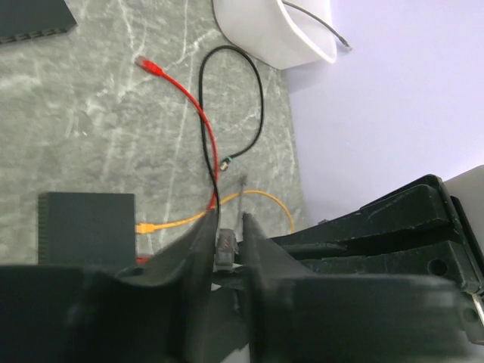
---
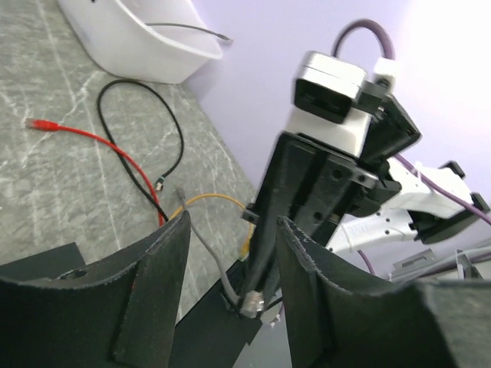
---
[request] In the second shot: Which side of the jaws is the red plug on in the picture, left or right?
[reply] left
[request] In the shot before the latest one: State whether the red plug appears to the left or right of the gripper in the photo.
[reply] left
